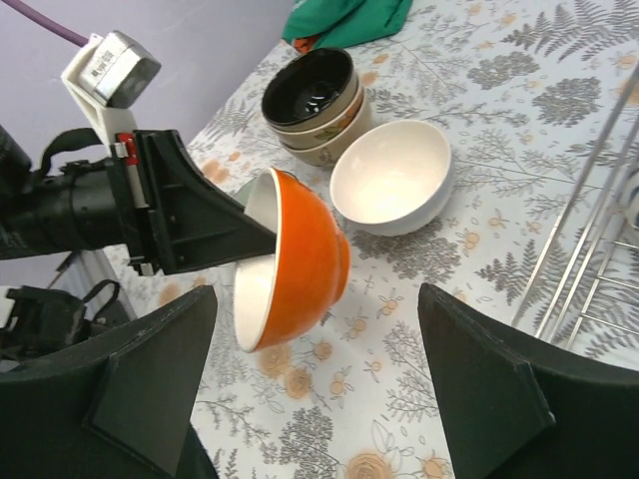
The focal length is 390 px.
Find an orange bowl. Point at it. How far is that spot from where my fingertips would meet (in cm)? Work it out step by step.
Where the fingertips would meet: at (316, 294), depth ≈ 14.9 cm
Orange bowl: at (287, 288), depth ≈ 20.2 cm
Forward = object depth - fingertip depth = 20.2 - 14.9 = 5.3 cm
Right of the fingertips ≈ -1.5 cm
Down from the fingertips ≈ 0.4 cm
Total distance = √(forward² + right² + down²) = √(5.3² + (-1.5)² + 0.4²) = 5.5 cm
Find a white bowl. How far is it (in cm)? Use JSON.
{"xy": [393, 177], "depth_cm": 40.9}
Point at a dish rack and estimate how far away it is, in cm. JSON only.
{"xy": [589, 293], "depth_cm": 28.2}
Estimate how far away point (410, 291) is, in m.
0.363
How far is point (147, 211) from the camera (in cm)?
26.5
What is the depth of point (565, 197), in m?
0.332
